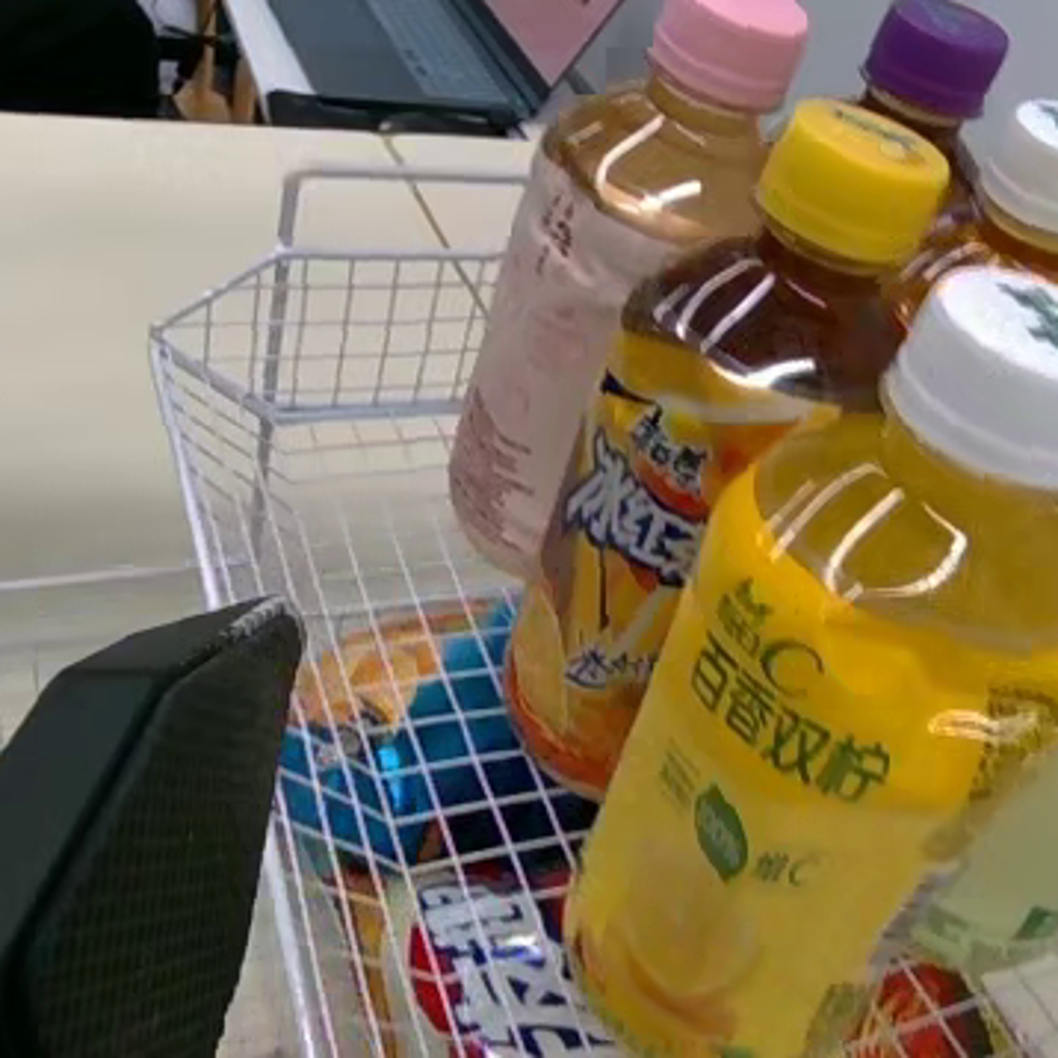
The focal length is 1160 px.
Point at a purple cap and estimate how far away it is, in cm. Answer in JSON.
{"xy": [938, 54], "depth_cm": 25.8}
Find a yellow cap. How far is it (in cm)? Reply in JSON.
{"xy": [852, 181], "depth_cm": 19.3}
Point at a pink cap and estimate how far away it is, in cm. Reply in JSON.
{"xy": [728, 33], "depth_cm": 23.6}
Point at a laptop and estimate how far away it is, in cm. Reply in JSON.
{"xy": [477, 39], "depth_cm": 126.2}
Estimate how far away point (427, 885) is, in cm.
32.1
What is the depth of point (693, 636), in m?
0.18
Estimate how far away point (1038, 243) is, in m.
0.23
